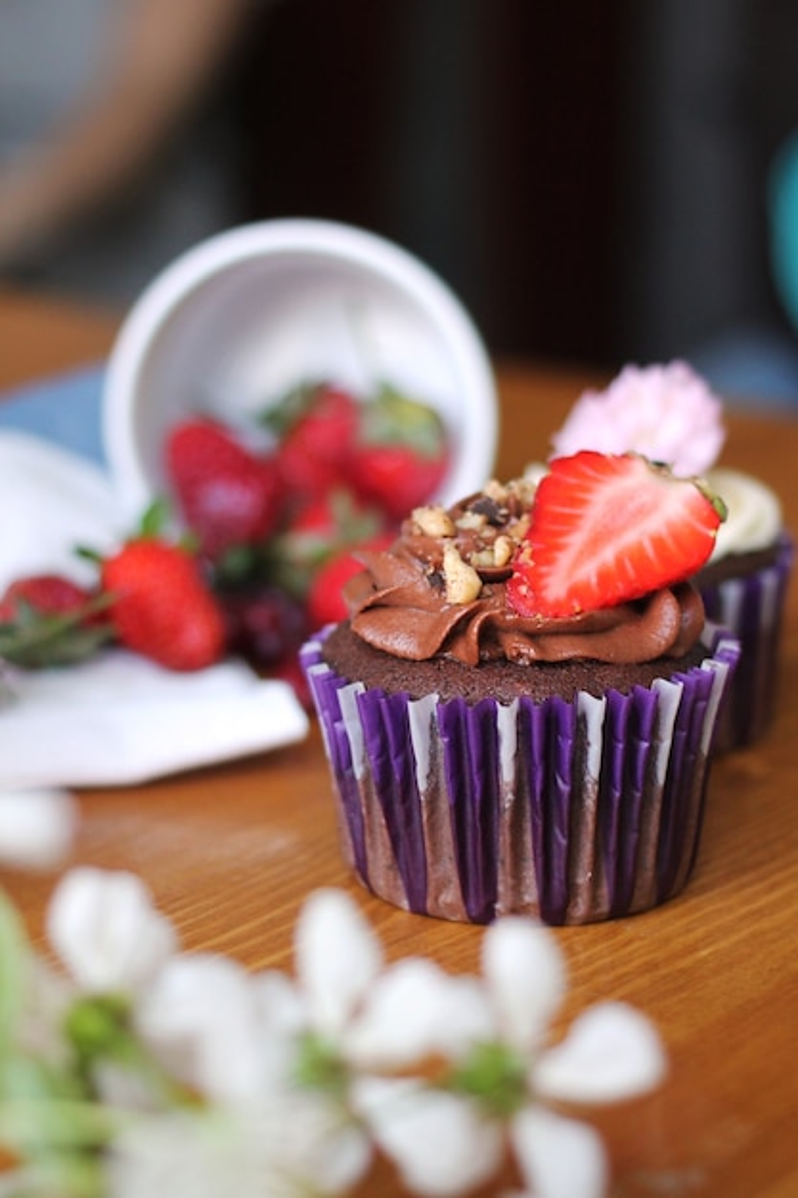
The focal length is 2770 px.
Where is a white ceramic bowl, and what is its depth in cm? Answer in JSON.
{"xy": [291, 339], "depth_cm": 67.2}
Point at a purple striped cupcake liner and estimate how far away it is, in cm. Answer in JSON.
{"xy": [521, 791], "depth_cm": 45.5}
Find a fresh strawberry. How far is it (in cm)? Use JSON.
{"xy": [609, 534], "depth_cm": 44.8}
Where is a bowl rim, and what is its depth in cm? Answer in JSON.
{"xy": [278, 245], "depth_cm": 62.8}
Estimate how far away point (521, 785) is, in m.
0.455
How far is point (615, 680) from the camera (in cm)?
45.4
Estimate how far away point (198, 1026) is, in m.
0.344
